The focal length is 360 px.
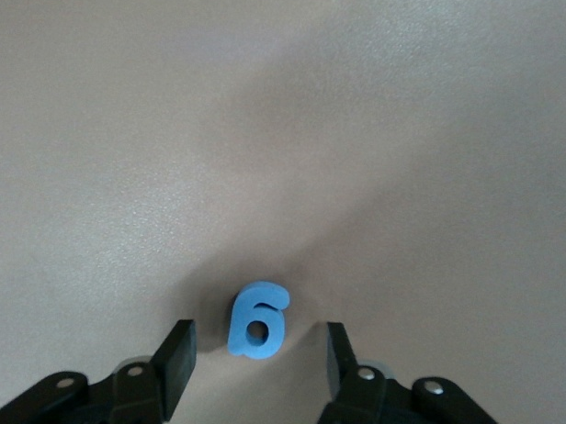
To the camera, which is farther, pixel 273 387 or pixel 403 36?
pixel 273 387

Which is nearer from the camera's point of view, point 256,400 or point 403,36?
point 403,36

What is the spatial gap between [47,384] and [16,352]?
0.08 meters

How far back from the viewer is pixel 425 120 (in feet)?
0.48

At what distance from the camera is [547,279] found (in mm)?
157

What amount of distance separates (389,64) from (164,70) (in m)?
0.09

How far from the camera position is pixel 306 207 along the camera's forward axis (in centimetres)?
15.3

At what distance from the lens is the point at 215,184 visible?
0.15 metres

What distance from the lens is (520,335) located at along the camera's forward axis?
6.32 inches

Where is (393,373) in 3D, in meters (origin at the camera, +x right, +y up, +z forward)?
(0.051, -0.075, 0.163)

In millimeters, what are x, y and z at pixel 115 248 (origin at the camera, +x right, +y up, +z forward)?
(-74, -16, 156)

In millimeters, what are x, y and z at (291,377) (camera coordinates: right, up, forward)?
(4, -77, 164)

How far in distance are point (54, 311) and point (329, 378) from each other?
0.414 ft

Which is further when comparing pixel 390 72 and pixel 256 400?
pixel 256 400

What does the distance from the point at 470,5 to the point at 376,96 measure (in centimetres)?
5.1

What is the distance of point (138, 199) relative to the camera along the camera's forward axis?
0.501 ft

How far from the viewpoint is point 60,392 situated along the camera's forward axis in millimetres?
104

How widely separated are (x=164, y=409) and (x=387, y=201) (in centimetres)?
11.6

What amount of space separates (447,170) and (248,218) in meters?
0.09

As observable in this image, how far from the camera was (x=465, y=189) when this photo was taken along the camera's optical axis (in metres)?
0.15

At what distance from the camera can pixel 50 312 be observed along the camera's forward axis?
160 mm
